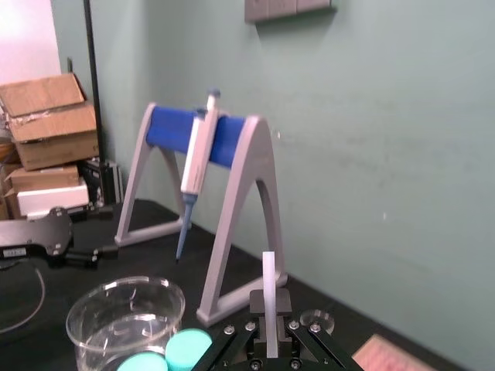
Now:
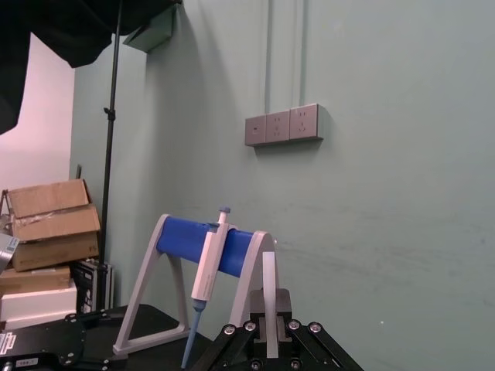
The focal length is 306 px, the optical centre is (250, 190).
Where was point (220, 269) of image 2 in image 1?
[211, 159]
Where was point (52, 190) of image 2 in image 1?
[42, 86]
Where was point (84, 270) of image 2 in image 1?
[92, 169]
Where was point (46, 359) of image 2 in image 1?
[33, 249]
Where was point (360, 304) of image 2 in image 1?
[362, 198]
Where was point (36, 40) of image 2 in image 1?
out of view
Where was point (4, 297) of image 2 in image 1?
[19, 194]
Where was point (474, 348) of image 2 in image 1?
[474, 239]
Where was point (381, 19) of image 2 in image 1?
out of view
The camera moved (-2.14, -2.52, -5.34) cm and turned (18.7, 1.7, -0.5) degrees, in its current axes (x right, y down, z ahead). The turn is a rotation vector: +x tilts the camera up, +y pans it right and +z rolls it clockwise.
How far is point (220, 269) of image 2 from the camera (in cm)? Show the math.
Same point in image 1: (211, 159)
Lens distortion: small
With the camera's turn undone = (211, 159) rotated by (-18.7, -1.7, 0.5) degrees = (201, 260)
Shift in x = 201 - 220 = -19 px
Pixels from centre = 201 - 250 = -49 px
Depth = (focal length * move right - pixels from centre * move ahead) / shift = (306 * (-2.14) - (-49) * (-5.34)) / (-19) = (-654.84 - 261.66) / (-19) = -916.5 / (-19) = 48.2 cm
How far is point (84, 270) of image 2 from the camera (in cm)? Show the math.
Same point in image 1: (92, 169)
Lens distortion: small
With the camera's turn undone = (92, 169) rotated by (-18.7, -1.7, 0.5) degrees = (75, 270)
Shift in x = 75 - 84 = -9 px, too small to triangulate
Depth: about 165.8 cm
